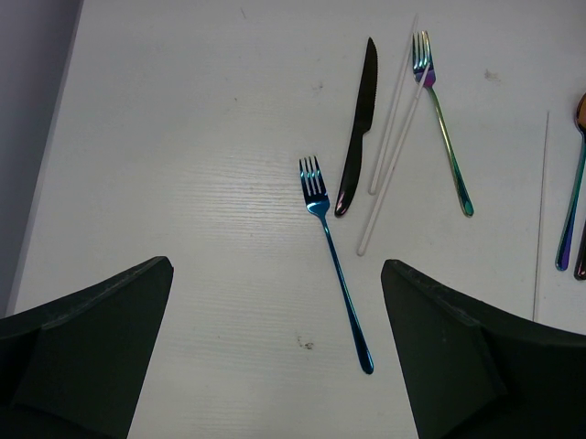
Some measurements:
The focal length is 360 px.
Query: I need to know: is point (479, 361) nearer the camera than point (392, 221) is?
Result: yes
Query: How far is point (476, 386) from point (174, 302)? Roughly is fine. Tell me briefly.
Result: A string stretched from point (476, 386) to point (174, 302) would measure 0.31m.
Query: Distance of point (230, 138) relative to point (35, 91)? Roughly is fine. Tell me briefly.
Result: The straight-line distance between point (35, 91) and point (230, 138) is 0.23m.
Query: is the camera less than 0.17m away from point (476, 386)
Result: yes
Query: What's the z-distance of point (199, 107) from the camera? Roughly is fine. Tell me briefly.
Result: The distance between the lens and point (199, 107) is 0.39m.
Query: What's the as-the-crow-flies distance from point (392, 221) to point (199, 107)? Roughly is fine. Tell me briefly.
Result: The real-world distance between point (392, 221) and point (199, 107) is approximately 0.24m.
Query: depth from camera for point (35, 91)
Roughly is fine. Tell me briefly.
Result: The scene depth at point (35, 91) is 0.39m.
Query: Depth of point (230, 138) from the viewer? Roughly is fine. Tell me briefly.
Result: Point (230, 138) sits 0.38m from the camera.
